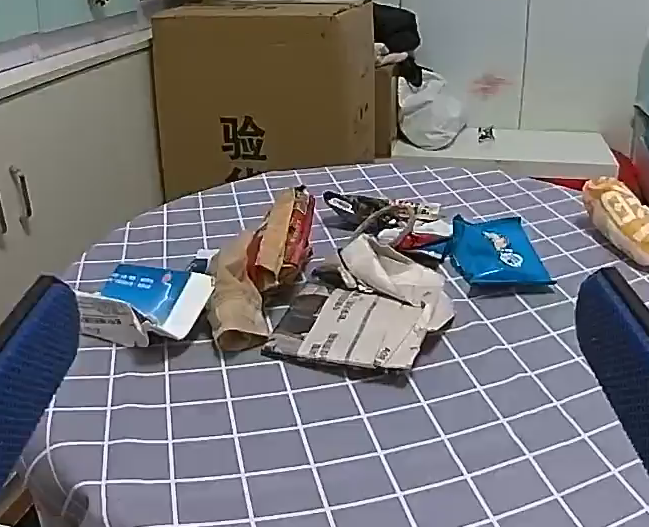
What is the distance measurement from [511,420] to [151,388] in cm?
22.8

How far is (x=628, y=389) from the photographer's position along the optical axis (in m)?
0.10

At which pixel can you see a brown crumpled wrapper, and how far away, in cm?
(256,278), 44.9 cm

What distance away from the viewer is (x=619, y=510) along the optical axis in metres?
0.28

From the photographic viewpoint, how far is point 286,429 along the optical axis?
1.199 ft

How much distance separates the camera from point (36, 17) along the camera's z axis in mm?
1056

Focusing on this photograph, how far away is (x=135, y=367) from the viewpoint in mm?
414

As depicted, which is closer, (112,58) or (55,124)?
(55,124)

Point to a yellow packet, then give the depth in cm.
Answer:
[638, 225], 49.6 cm

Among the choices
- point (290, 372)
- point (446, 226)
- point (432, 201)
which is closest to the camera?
point (290, 372)

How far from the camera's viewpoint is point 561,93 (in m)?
1.78

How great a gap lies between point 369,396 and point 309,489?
3.40 inches

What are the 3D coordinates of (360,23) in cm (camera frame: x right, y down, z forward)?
(8.4, -54.7, 133.8)

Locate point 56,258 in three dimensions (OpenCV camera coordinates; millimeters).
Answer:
(-519, 11, 1130)

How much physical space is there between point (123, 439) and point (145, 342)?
3.63 inches

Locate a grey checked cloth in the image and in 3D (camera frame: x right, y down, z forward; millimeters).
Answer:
(326,488), at (1, 125, 323)

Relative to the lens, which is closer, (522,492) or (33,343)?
(33,343)

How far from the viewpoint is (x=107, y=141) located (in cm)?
123.3

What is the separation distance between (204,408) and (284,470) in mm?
74

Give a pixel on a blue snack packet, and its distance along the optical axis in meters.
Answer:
(501,253), 0.499 meters

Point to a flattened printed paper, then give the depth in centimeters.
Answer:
(361, 333), 42.4 centimeters

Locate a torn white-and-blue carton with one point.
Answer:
(146,303)

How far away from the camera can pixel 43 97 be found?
100.9 centimetres
